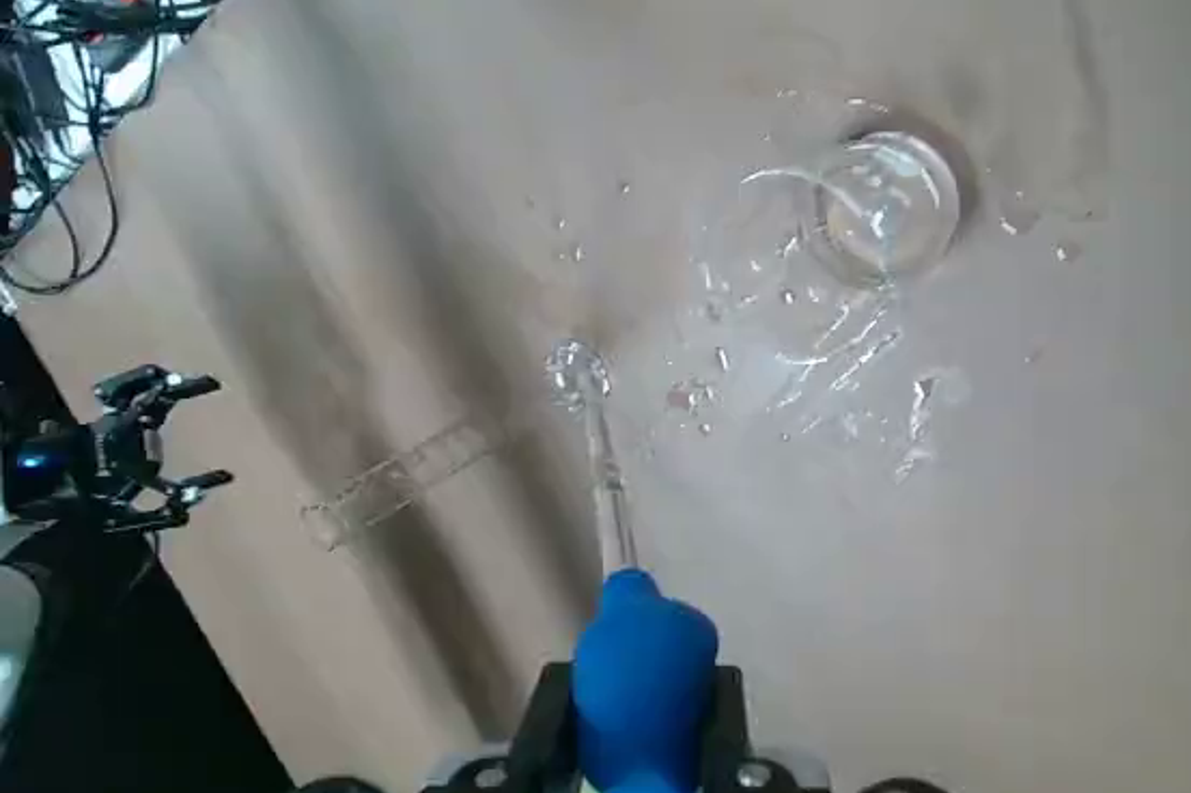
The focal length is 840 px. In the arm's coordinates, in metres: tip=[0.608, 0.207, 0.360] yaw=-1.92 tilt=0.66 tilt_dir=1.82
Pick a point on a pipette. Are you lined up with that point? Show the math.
Pipette: at (617, 602)
Going straight down, the gripper lands at: (1055, 246)
Gap right in the image ~ -0.007 m
Gap up in the image ~ 0.020 m (measured in the arm's xy plane; from this camera angle, the point appears below the landing spot)
Image right, in the arm's axes = (cos(yaw), sin(yaw)) = (cos(-1.92), sin(-1.92)) = (-0.342, -0.940)
Image up, in the arm's axes = (-sin(yaw), cos(yaw)) = (0.940, -0.342)
Move = gap right * image right + gap up * image up = -0.007 * (-0.342, -0.940) + 0.020 * (0.940, -0.342) = (0.021, 0.000) m
Target = tip + move = (0.608, 0.207) + (0.021, 0.000) = (0.629, 0.207) m
Length of the move = sqrt(0.021**2 + 0.000**2) = 0.021 m
Lined up (within 0.02 m)? 0.021 >= 0.02, so no
